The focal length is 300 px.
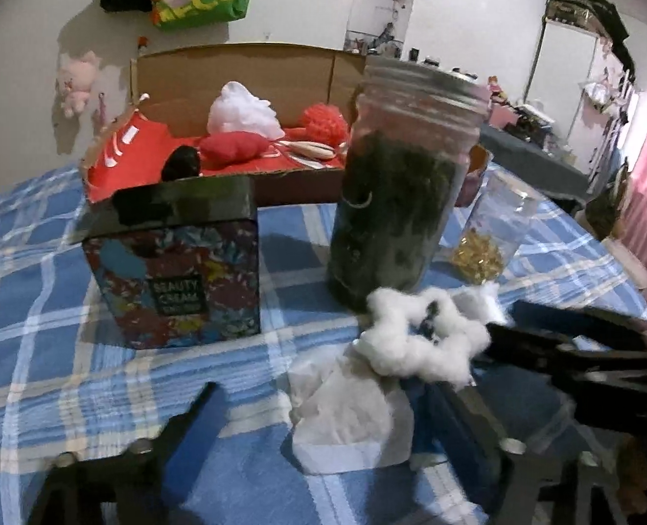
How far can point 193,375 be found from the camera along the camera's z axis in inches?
4.41

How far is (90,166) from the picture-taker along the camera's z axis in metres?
0.15

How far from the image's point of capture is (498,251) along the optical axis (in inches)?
7.29

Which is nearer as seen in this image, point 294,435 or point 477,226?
point 294,435

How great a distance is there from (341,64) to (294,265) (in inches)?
14.81

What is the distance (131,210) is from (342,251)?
0.331ft

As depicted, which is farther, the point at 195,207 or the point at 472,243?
the point at 472,243

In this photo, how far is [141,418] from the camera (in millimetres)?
93

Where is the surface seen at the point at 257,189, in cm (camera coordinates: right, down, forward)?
(-4.5, -5.1, 19.9)

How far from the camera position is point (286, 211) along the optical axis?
0.21m

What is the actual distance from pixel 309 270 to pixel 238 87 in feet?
0.91

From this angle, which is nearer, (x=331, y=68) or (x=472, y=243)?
(x=472, y=243)

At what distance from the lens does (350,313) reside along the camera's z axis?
161 mm

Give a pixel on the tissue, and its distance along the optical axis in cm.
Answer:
(350, 416), 10.5 cm

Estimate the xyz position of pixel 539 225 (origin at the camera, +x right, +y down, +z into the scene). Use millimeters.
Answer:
(291, -62, 331)

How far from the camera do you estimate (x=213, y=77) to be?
340 millimetres

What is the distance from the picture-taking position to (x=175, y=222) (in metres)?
0.09

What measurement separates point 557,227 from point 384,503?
1.442 ft

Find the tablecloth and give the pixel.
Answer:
[32, 358]

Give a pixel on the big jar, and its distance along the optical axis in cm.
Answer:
(399, 196), 12.3 cm
